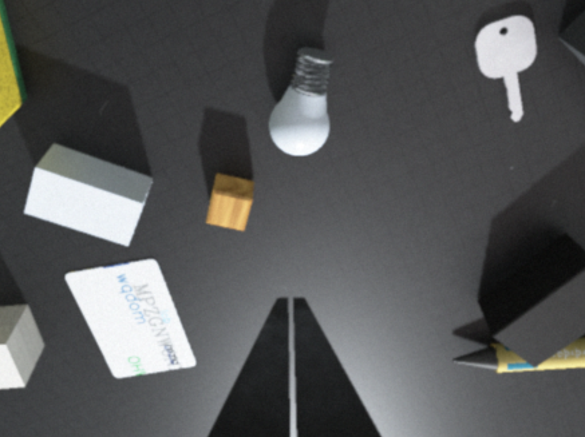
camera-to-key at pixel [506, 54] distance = 278 mm
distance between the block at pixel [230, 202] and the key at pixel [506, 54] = 150 mm
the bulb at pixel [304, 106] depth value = 269 mm
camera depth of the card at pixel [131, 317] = 365 mm
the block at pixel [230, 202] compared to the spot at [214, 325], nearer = the block at pixel [230, 202]
